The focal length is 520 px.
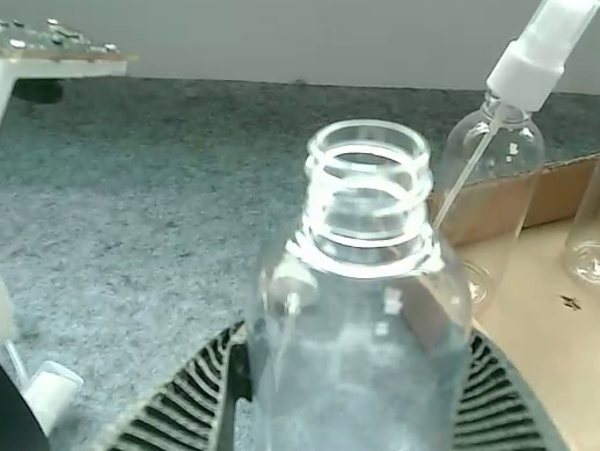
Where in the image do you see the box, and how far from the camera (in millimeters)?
[571, 333], 249 millimeters

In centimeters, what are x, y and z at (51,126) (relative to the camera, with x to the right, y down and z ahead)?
(-18.0, -7.2, 39.3)

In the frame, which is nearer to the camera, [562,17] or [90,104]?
[562,17]

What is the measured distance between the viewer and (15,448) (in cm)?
15.7

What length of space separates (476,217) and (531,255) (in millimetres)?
81

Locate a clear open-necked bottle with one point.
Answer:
(363, 286)

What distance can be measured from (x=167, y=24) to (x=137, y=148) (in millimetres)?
121

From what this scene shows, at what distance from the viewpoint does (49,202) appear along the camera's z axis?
1.072 ft

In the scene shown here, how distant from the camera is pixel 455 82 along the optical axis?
0.44m

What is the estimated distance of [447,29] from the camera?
413mm

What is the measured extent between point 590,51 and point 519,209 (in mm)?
275

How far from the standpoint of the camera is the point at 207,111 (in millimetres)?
410

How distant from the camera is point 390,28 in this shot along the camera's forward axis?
1.364 ft

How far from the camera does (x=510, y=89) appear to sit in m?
0.19

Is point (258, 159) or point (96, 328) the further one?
point (258, 159)

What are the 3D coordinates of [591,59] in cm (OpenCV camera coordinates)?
(24.0, -13.7, 42.2)

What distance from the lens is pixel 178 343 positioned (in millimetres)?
247

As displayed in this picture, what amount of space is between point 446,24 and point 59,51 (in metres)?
0.34

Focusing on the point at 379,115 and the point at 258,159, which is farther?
the point at 379,115
